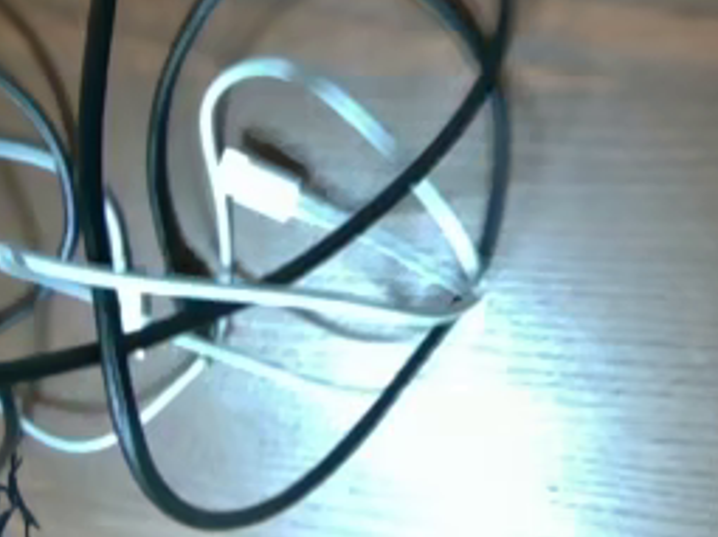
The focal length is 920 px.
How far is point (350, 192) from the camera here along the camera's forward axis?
0.895 ft

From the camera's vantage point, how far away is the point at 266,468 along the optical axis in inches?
12.50

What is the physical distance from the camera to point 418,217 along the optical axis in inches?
10.66

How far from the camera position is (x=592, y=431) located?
11.19 inches

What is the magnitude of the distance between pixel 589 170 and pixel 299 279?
0.312 ft

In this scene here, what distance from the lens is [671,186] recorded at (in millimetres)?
250

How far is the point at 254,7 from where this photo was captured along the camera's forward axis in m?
0.258

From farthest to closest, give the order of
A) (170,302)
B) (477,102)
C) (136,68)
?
(170,302) > (136,68) > (477,102)

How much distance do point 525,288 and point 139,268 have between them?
123mm

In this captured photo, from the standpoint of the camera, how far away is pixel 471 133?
0.845ft

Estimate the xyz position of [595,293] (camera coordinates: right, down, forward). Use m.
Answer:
(0.070, 0.007, 0.267)

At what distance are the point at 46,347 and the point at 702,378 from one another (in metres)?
0.214

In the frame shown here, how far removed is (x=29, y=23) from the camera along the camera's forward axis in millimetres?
276

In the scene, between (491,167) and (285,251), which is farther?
(285,251)

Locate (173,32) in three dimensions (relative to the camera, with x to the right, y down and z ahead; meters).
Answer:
(-0.053, -0.069, 0.267)

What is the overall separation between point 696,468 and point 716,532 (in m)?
0.025

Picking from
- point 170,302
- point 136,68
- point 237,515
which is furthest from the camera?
point 237,515

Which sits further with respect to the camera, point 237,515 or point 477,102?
point 237,515

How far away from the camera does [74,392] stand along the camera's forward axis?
1.063 feet

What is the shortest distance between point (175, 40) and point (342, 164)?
0.060m

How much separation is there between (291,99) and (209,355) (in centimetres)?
9.2

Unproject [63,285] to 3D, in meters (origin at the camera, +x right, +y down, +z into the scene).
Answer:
(-0.095, 0.005, 0.306)

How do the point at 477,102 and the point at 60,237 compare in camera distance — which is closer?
the point at 477,102
